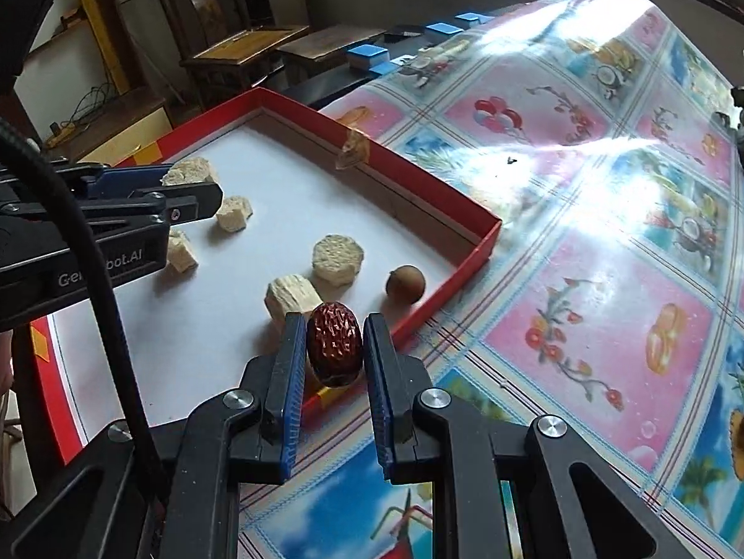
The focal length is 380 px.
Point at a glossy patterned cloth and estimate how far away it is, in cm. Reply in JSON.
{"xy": [621, 294], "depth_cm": 18.1}
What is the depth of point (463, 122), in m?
0.31
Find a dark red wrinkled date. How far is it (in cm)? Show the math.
Pixel: (332, 327)
Edge pixels: (334, 302), (334, 387)
Size in pixels = 387 − 302 = 85 px
Real size ≈ 2.8 cm
Depth = focal length × real size ÷ size in pixels = 380 × 2.8 ÷ 85 = 12.5 cm
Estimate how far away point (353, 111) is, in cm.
33.5
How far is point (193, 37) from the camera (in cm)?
147.1
